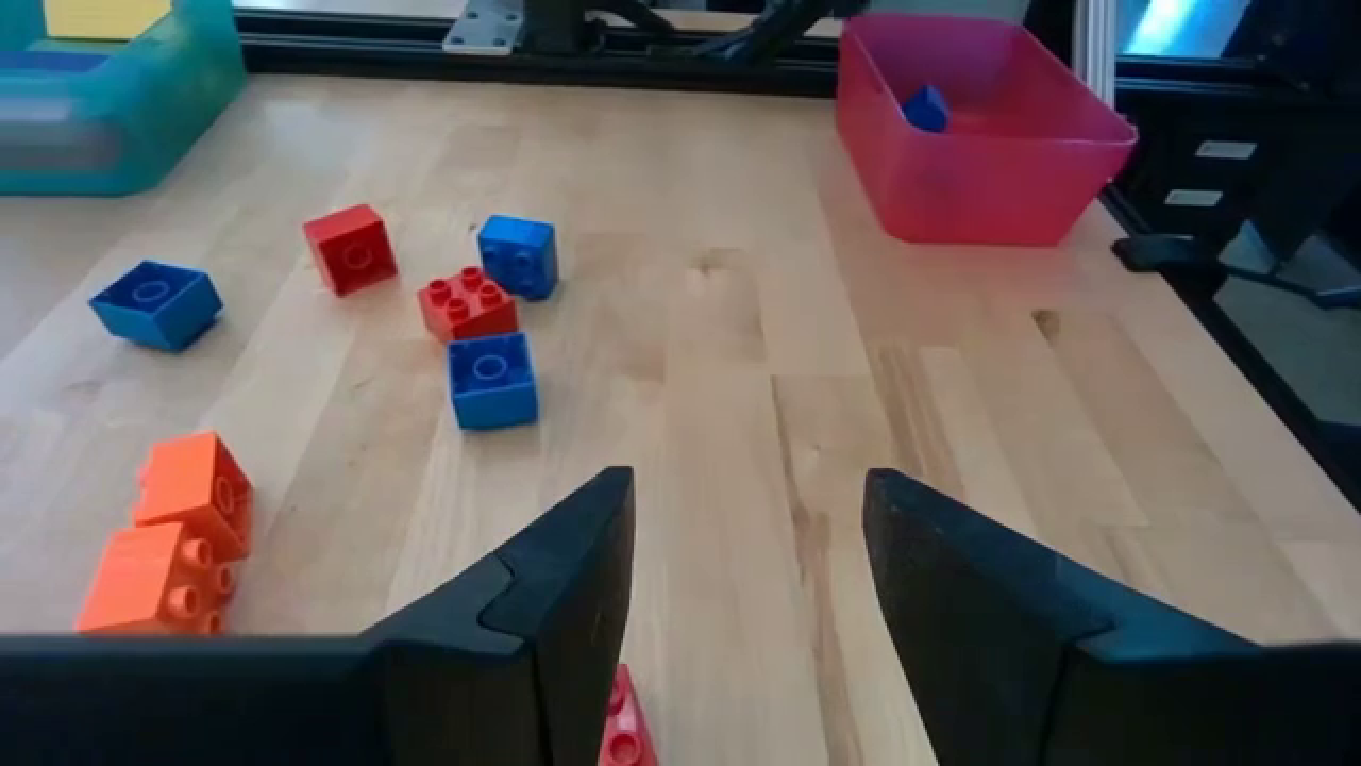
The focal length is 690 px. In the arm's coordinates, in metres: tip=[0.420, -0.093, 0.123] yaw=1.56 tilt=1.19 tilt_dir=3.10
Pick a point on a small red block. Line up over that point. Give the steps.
Small red block: pixel (626, 730)
Spot straight below the gripper: below the picture
Gap right in the picture ≈ -0.019 m
Gap up in the picture ≈ 0.006 m
Picture right, in the arm's axes = (cos(yaw), sin(yaw)) = (cos(1.56), sin(1.56)) = (0.011, 1.000)
Picture up, in the arm's axes = (-sin(yaw), cos(yaw)) = (-1.000, 0.011)
Move = gap right × picture right + gap up × picture up = -0.019 × (0.011, 1.000) + 0.006 × (-1.000, 0.011) = (-0.006, -0.019) m
Target = tip + move = (0.420, -0.093) + (-0.006, -0.019) = (0.414, -0.112) m
Length of the move = √((-0.006)² + (-0.019)²) = 0.01992 m
Lined up before the move (within 0.02 m)? 0.01992 < 0.02, so yes
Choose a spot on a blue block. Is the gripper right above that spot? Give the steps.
Blue block: pixel (158, 307)
Spot straight below the gripper: below the picture
Gap right in the picture ≈ -0.231 m
Gap up in the picture ≈ 0.171 m
Picture right, in the arm's axes = (cos(yaw), sin(yaw)) = (cos(1.56), sin(1.56)) = (0.011, 1.000)
Picture up, in the arm's axes = (-sin(yaw), cos(yaw)) = (-1.000, 0.011)
Move = gap right × picture right + gap up × picture up = -0.231 × (0.011, 1.000) + 0.171 × (-1.000, 0.011) = (-0.174, -0.229) m
Target = tip + move = (0.420, -0.093) + (-0.174, -0.229) = (0.246, -0.322) m
Length of the move = √((-0.174)² + (-0.229)²) = 0.288 m
Lined up (within 0.02 m)? 0.288 ≥ 0.02, so no
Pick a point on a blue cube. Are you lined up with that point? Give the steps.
Blue cube: pixel (517, 245)
Spot straight below the gripper: below the picture
Gap right in the picture ≈ -0.083 m
Gap up in the picture ≈ 0.211 m
Picture right, in the arm's axes = (cos(yaw), sin(yaw)) = (cos(1.56), sin(1.56)) = (0.011, 1.000)
Picture up, in the arm's axes = (-sin(yaw), cos(yaw)) = (-1.000, 0.011)
Move = gap right × picture right + gap up × picture up = -0.083 × (0.011, 1.000) + 0.211 × (-1.000, 0.011) = (-0.212, -0.081) m
Target = tip + move = (0.420, -0.093) + (-0.212, -0.081) = (0.208, -0.174) m
Length of the move = √((-0.212)² + (-0.081)²) = 0.227 m
Lined up (within 0.02 m)? 0.227 ≥ 0.02, so no
